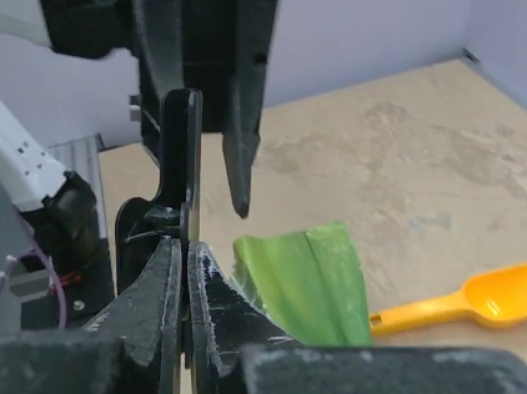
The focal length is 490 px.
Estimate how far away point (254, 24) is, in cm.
24.6
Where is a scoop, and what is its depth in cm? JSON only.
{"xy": [501, 298], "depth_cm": 52.3}
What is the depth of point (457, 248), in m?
0.624
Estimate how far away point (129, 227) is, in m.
0.162
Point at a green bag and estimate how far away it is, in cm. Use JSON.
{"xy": [301, 279], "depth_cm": 42.6}
